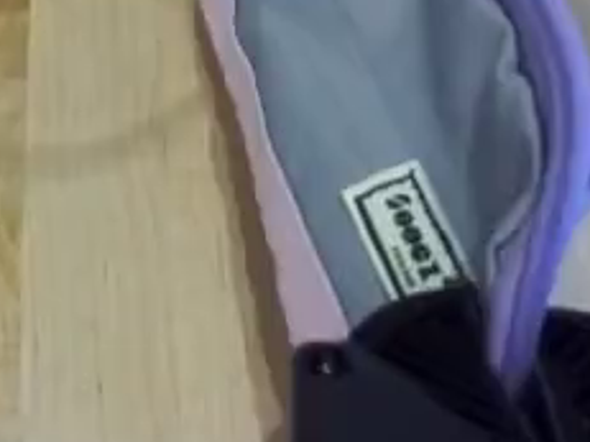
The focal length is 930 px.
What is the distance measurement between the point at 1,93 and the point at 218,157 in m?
0.078

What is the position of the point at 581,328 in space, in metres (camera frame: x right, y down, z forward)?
(0.054, 0.020, 0.175)

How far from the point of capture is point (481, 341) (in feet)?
0.563

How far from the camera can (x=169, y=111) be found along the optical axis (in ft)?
1.044

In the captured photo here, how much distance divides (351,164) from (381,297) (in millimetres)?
32

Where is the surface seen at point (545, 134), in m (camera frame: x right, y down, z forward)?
(0.050, -0.017, 0.188)

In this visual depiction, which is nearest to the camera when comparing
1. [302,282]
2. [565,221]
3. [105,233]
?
[565,221]

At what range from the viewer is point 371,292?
0.201 metres

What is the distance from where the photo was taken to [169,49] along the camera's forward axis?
0.331m

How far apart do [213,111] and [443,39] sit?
0.416ft

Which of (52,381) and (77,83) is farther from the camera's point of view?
(77,83)

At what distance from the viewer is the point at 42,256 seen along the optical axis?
0.287 meters

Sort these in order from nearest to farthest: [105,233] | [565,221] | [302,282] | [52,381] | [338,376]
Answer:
[338,376]
[565,221]
[302,282]
[52,381]
[105,233]

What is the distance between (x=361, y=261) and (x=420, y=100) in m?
0.039

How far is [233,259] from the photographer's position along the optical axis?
293mm

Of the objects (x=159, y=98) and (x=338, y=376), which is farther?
(x=159, y=98)

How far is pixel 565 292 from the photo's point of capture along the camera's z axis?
0.300 metres

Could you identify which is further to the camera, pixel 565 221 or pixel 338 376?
pixel 565 221

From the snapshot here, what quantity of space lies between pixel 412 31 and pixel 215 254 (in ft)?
0.357

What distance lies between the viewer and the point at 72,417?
26.4cm

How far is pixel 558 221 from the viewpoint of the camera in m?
0.180

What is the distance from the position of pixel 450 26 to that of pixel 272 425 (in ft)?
0.412

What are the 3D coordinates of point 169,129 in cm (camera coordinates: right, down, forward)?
(-4.2, -3.1, 31.5)
